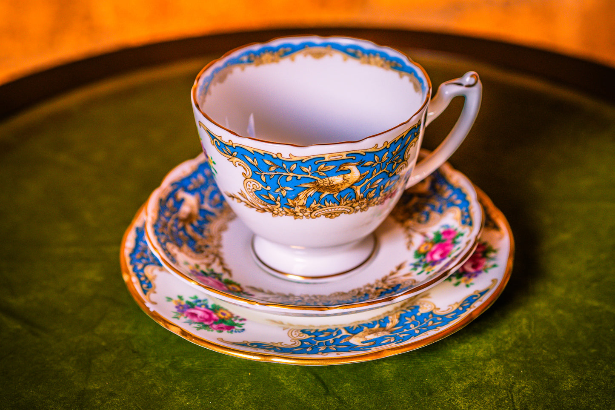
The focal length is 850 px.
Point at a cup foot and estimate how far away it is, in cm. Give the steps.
Position in the image: (313, 259)
Edge pixels: (256, 261), (371, 259)
Span in the image = sqrt((371 - 256)^2 + (261 - 259)^2) = 115 px
True span ≈ 4.5 cm
Depth = focal length * true span / span in the image = 850 * 4.5 / 115 = 33.3 cm
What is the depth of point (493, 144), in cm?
41.0
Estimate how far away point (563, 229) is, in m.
0.350
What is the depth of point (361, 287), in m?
0.327
